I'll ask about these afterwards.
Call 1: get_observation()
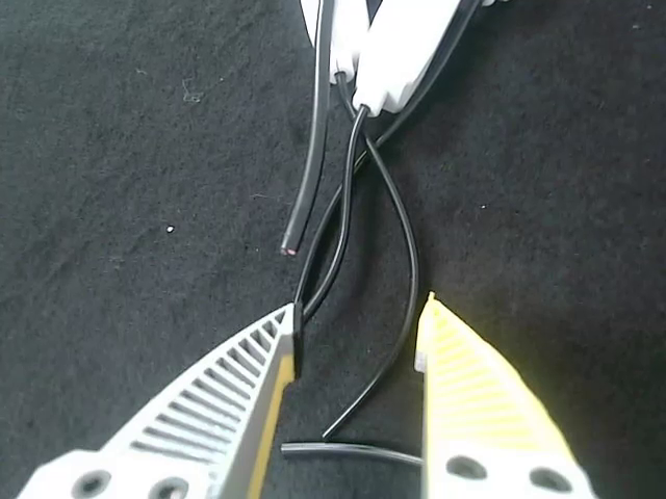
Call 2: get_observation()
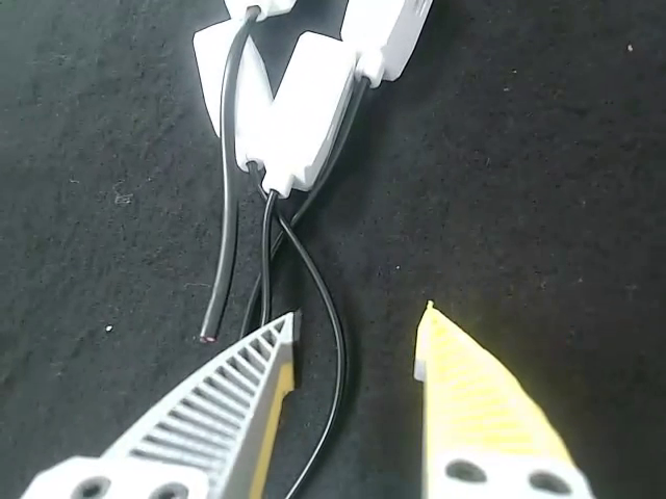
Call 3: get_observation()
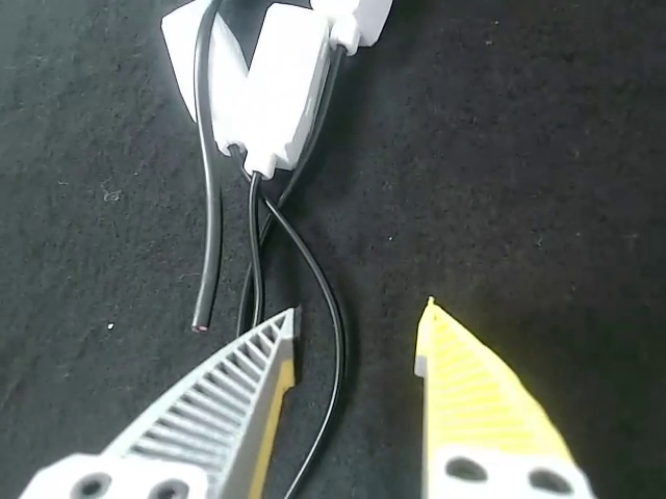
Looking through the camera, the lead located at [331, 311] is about 15.4 centimeters away.
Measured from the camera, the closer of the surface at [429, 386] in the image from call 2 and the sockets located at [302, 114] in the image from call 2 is the surface at [429, 386] in the image from call 2.
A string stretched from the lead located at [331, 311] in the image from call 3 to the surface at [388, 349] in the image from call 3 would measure 2.2 centimeters.
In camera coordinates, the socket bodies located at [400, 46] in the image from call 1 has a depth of 14.8 centimeters.
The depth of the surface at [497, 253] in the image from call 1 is 14.8 centimeters.
